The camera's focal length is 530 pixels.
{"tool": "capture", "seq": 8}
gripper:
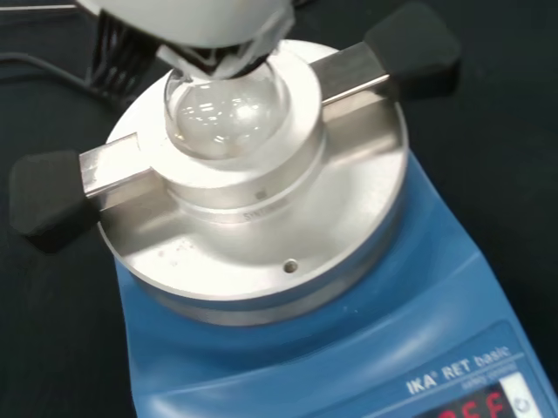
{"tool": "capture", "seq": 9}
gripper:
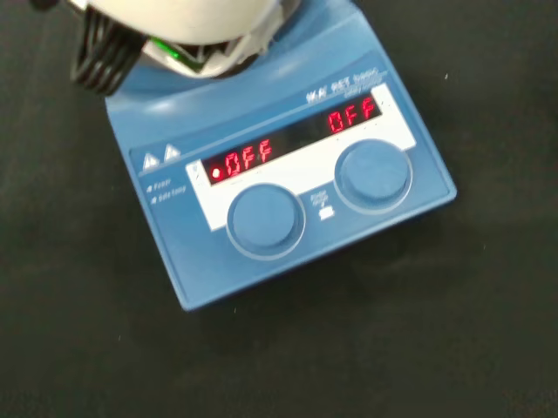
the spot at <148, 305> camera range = 310 millimetres
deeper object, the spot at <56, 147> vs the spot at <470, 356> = the spot at <56, 147>
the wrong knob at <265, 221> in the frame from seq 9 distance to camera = 273 millimetres
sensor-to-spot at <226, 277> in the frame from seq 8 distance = 209 millimetres
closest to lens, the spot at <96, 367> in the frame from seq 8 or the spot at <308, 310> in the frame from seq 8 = the spot at <308, 310> in the frame from seq 8
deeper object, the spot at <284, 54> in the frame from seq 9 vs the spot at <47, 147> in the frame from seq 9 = the spot at <47, 147> in the frame from seq 9
